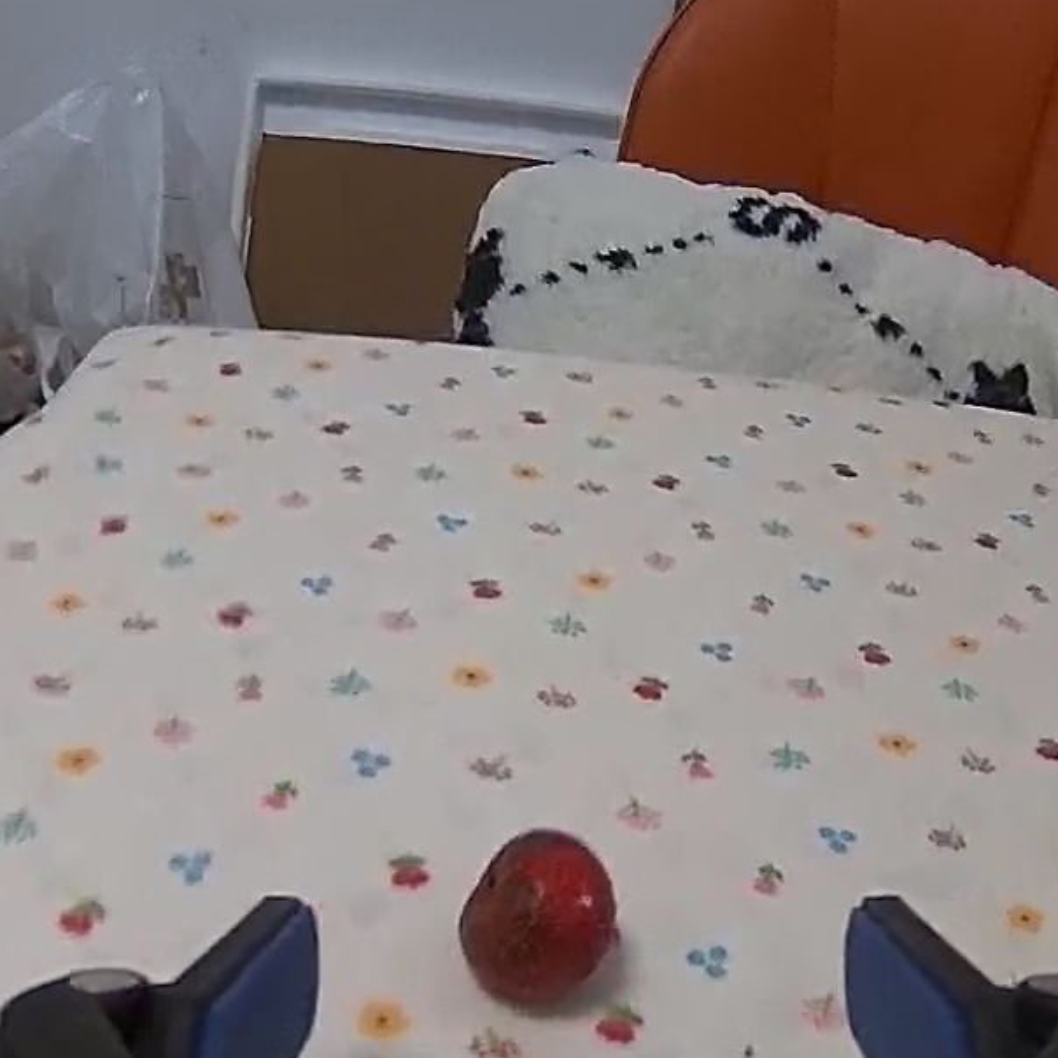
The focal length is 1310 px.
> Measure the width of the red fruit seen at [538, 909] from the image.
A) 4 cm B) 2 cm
B) 2 cm
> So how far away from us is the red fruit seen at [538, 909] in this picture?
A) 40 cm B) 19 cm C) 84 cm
B) 19 cm
